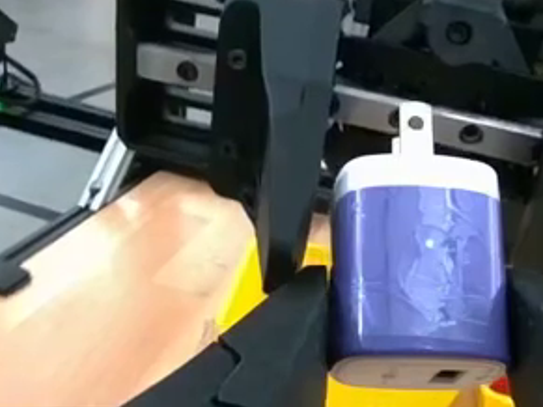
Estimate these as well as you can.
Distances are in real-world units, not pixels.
* **line length the spot at <355, 224> to the spot at <211, 83>:** 89 mm
* **viewer distance to the spot at <92, 374>:** 377 mm
* **camera-to-spot at <355, 224> distance:** 95 mm
* **the spot at <92, 374> → the spot at <418, 368> length:** 321 mm
* **estimated 3D distance, the spot at <43, 159> to the spot at <236, 98>:** 2457 mm
* **camera depth of the spot at <418, 368>:** 92 mm
* **depth at the spot at <43, 159>:** 2457 mm
* **the spot at <236, 98> vs the spot at <389, 251> depth delta:** 64 mm
